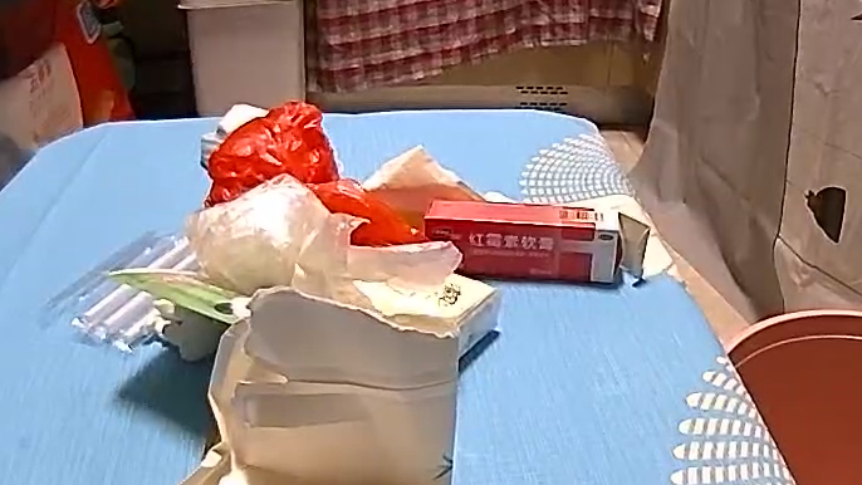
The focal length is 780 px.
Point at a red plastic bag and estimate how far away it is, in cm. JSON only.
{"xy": [282, 145], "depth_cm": 40.2}
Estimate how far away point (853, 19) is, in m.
0.645
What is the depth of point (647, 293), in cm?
41.5
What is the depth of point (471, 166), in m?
0.547
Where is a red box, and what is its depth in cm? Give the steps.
Pixel: (505, 241)
Opposite edges: (429, 236), (618, 246)
Size in the image = √((618 - 429)² + (246 - 236)²) = 189 px
Physical size ≈ 10.2 cm
Distance = focal length · physical size / size in the image = 780 · 10.2 / 189 = 42.1 cm
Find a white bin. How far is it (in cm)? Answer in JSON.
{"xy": [246, 15], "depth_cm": 101.0}
